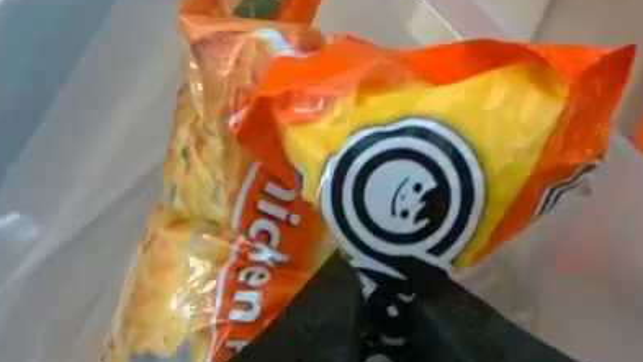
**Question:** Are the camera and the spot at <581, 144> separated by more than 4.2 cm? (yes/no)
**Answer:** yes

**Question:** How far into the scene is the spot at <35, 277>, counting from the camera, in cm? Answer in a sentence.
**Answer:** In this image, the depth of the spot at <35, 277> is roughly 17.3 cm.

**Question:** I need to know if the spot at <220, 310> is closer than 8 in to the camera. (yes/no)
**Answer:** yes

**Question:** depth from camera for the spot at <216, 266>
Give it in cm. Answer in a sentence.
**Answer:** The camera sees the spot at <216, 266> at a depth of 10.2 cm.

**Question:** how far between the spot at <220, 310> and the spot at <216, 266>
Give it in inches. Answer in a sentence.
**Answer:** In the real scene, the spot at <220, 310> and the spot at <216, 266> are separated by 0.3 in, point to point.

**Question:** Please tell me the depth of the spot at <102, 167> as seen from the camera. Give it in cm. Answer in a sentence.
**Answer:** From the lens, the spot at <102, 167> is about 17.6 cm away.

